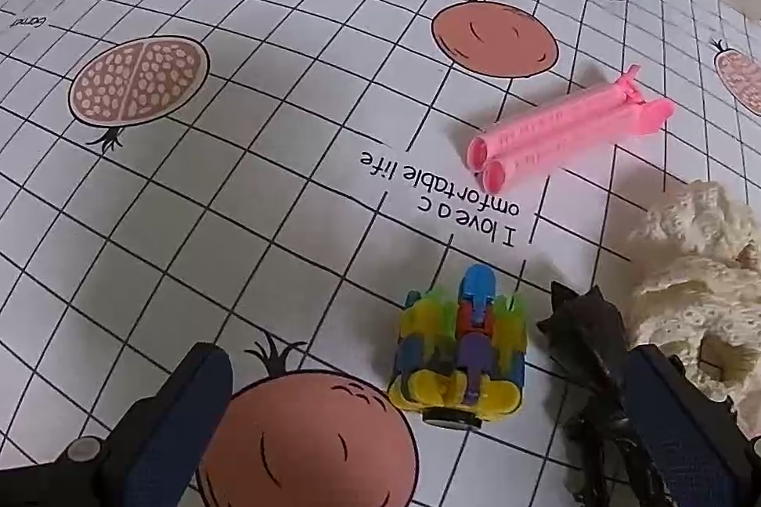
Q: In the wrist camera image, does the small dark toy at pixel (x=583, y=330) need to be moved right or left to be at the colourful block toy at pixel (x=462, y=351)?
A: left
Q: Is the colourful block toy at pixel (x=462, y=351) over 6 cm across?
A: no
